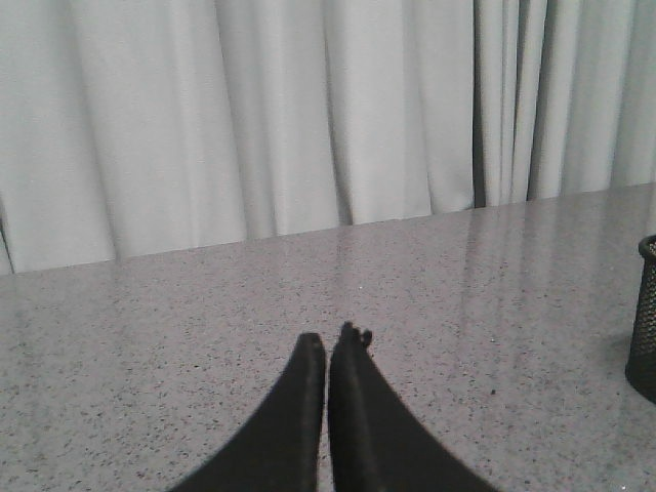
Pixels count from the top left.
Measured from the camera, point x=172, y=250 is 626 millimeters away.
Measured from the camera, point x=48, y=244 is 563 millimeters away.
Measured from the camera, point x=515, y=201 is 831 millimeters away.
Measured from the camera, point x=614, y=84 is 817 millimeters away.
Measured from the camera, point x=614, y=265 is 564 millimeters away.
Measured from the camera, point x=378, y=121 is 680 millimeters away.
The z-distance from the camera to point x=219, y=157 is 604 millimeters.
